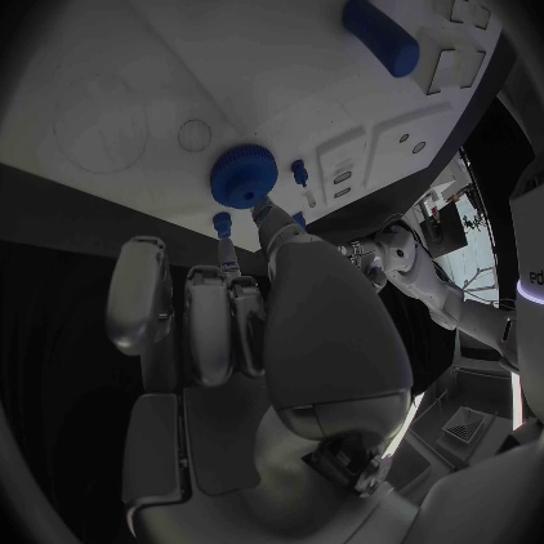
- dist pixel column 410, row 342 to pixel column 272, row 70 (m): 1.444
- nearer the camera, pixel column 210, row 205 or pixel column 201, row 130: pixel column 201, row 130
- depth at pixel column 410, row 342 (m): 0.978
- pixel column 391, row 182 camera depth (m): 0.251
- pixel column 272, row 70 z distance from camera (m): 0.064
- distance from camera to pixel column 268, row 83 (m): 0.070
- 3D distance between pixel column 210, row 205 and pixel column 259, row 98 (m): 0.114
